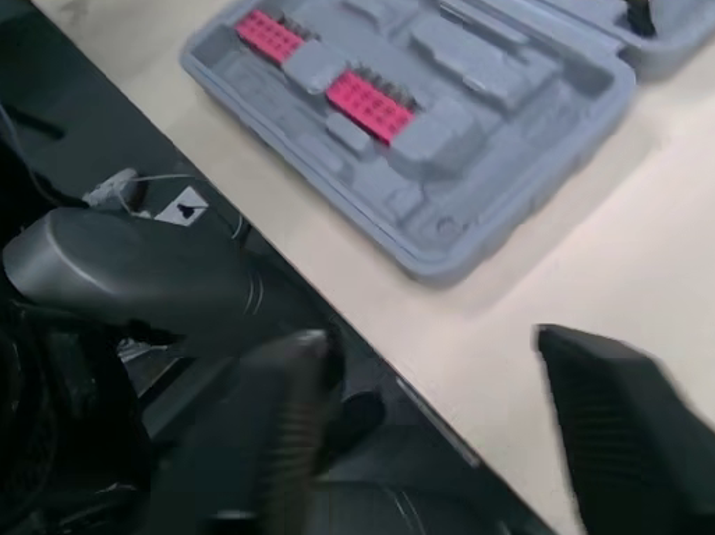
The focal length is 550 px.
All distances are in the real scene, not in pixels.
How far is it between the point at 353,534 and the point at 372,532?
1.4 cm

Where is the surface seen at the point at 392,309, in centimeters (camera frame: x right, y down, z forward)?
(1.5, 1.8, 22.9)

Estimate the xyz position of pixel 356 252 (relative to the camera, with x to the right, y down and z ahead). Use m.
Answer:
(0.000, -0.006, 0.247)

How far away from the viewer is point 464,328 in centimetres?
21.7

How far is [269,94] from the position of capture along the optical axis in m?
0.293

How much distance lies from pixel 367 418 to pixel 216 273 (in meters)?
0.464

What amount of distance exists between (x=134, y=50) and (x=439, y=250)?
0.855 feet

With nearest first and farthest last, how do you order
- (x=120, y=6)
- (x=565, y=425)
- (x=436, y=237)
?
(x=565, y=425), (x=436, y=237), (x=120, y=6)

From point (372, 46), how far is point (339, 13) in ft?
0.118

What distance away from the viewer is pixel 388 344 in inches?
8.80

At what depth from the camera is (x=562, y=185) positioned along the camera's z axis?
230 mm

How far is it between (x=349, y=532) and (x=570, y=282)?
0.184m

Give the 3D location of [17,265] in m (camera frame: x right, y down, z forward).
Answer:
(-0.236, -0.001, 0.389)

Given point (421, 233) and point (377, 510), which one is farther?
point (377, 510)

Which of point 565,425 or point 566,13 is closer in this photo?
point 565,425

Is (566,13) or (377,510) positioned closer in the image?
(566,13)

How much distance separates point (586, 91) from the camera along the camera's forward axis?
0.234m

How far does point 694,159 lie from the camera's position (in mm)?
217

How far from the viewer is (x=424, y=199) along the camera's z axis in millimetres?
239

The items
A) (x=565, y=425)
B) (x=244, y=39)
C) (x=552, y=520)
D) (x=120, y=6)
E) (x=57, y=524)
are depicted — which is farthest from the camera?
(x=120, y=6)

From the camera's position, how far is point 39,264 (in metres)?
0.383

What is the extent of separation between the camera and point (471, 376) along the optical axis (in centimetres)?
20.7

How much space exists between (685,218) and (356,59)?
0.546 feet
